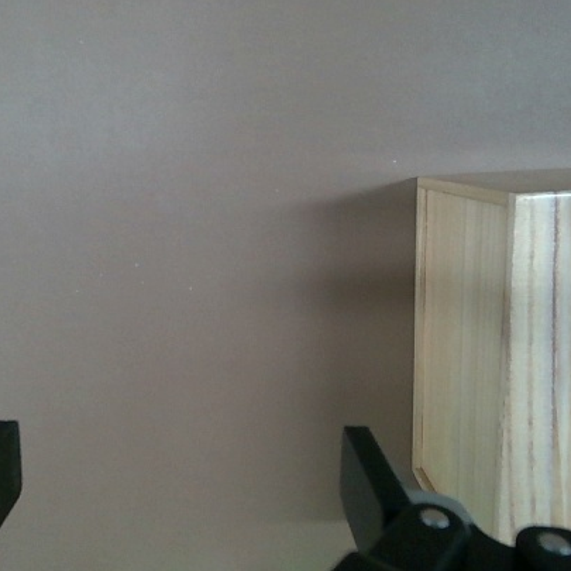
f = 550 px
Check whether the block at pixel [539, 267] sits less than 740 mm away from the jaw tips. True or false? Answer: True
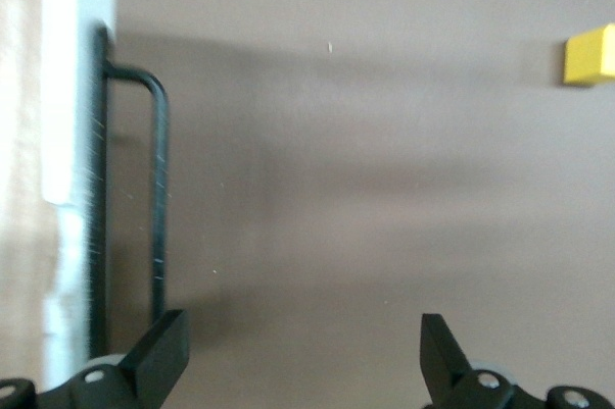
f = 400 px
Check whether the block sits less than 800 mm away from the jaw tips. True or false? Answer: True
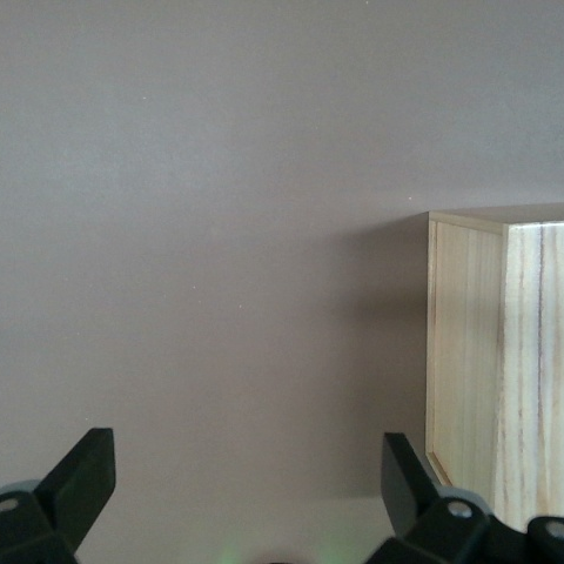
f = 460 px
Check whether the block sits less than 300 mm away from the jaw tips. True or false? Answer: False
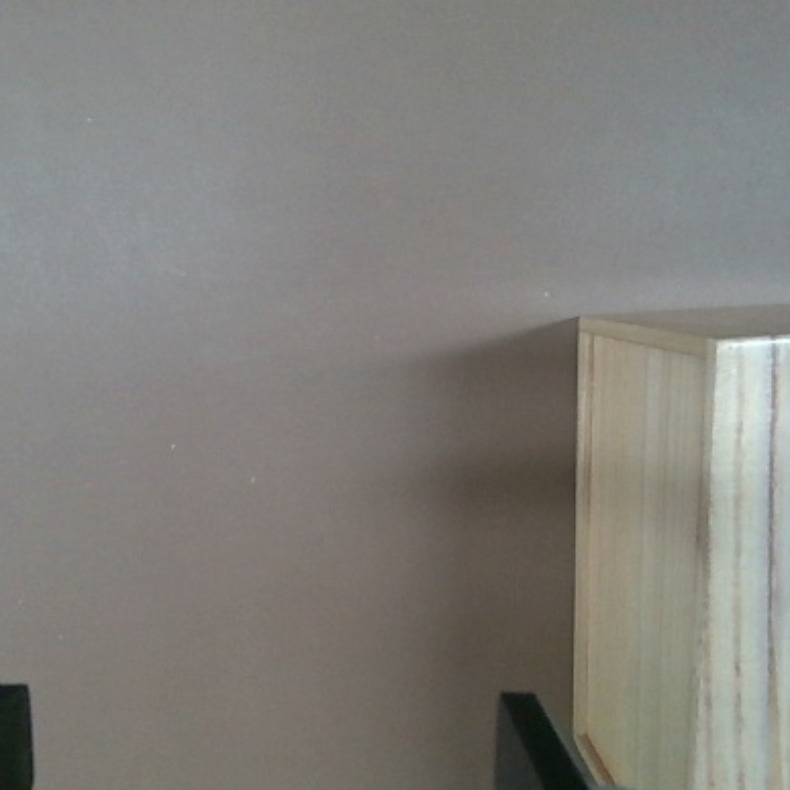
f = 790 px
Check whether the block sits less than 200 mm away from the jaw tips. True or false? Answer: False
